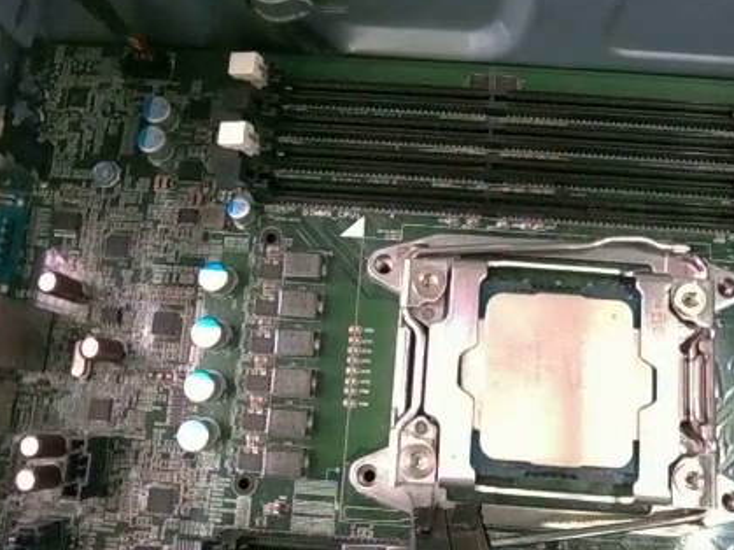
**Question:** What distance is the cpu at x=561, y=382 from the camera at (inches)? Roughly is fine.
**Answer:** Roughly 7 inches.

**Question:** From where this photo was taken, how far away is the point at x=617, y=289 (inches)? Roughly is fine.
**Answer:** It's about 7 inches away.

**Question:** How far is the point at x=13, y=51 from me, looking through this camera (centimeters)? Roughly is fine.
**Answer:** 21 centimeters.

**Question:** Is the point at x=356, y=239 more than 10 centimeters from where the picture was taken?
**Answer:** yes

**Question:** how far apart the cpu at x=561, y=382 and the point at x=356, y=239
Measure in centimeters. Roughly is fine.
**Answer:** Around 7 centimeters, point to point.

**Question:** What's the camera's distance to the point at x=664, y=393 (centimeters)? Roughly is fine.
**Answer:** Estimated at 17 centimeters.

